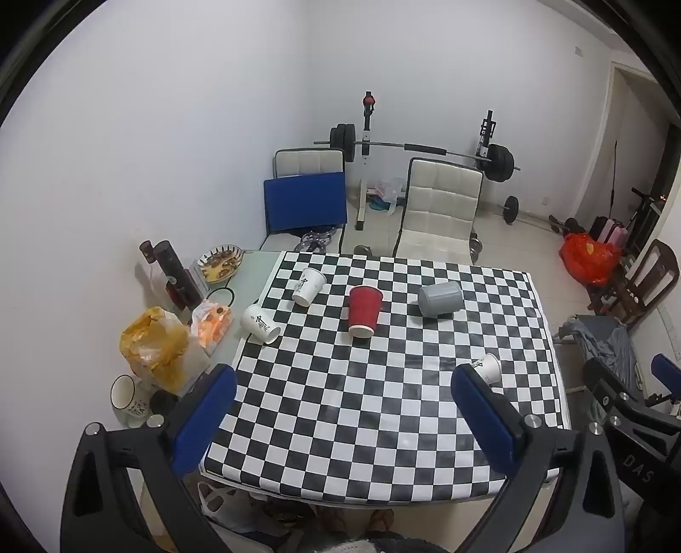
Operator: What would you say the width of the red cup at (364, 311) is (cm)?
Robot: Best guess: 7.6 centimetres.
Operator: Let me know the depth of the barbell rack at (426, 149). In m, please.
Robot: 1.799 metres or so.
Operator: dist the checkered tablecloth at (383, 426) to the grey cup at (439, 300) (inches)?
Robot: Estimated: 13.3 inches.
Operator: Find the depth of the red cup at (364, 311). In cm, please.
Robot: About 62.6 centimetres from the camera.
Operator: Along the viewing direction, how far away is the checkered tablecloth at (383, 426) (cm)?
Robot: About 50.3 centimetres from the camera.
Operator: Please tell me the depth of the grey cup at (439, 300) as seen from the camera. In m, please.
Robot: About 0.638 metres.
